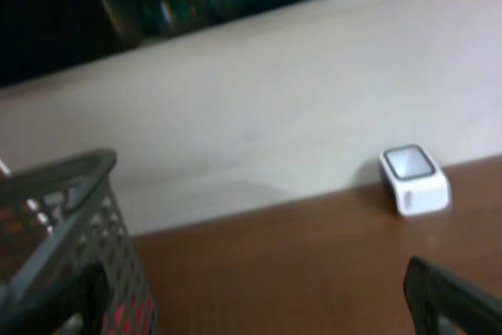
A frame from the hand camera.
**how far is the basket located at column 72, row 236 away from the gripper tips**
0.246m.

